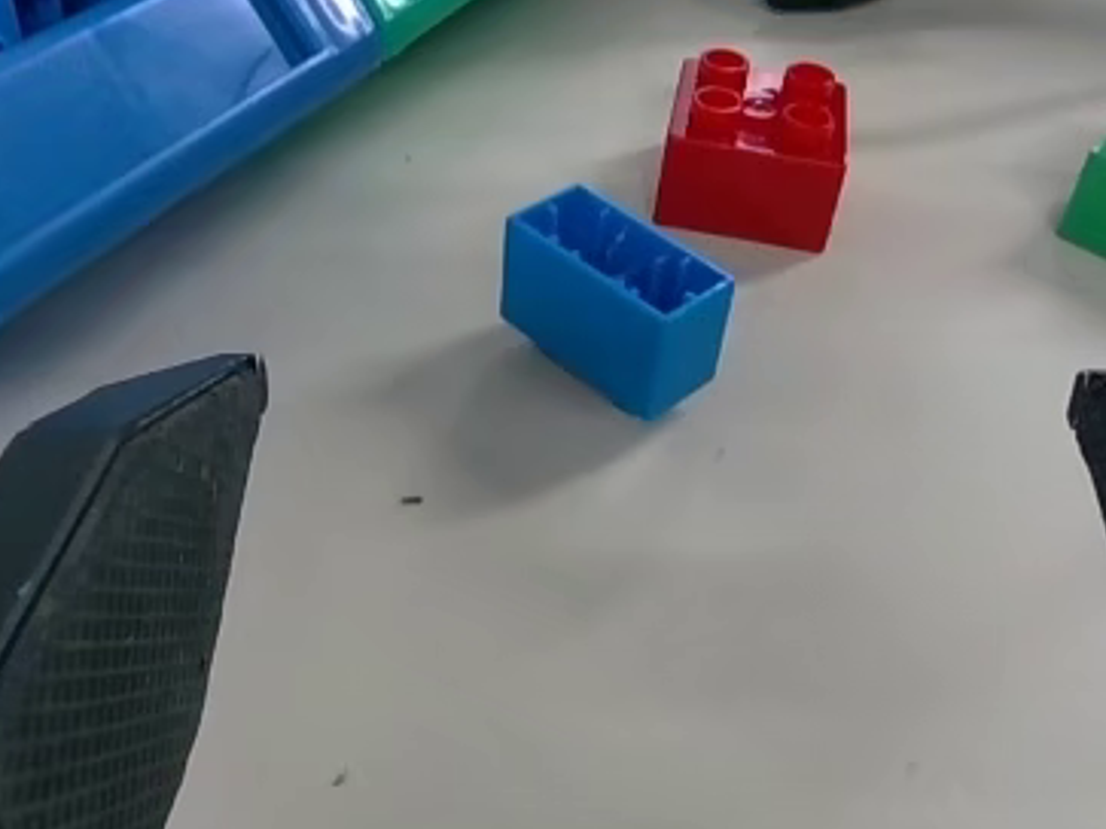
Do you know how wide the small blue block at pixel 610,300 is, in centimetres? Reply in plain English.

The physical width of the small blue block at pixel 610,300 comes out to 2.4 cm.

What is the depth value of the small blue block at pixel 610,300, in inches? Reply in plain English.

From the viewpoint of this photo, the small blue block at pixel 610,300 is 6.5 in away.

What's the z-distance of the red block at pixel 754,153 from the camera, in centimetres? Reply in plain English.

The red block at pixel 754,153 lies at roughly 20.1 cm from the camera.

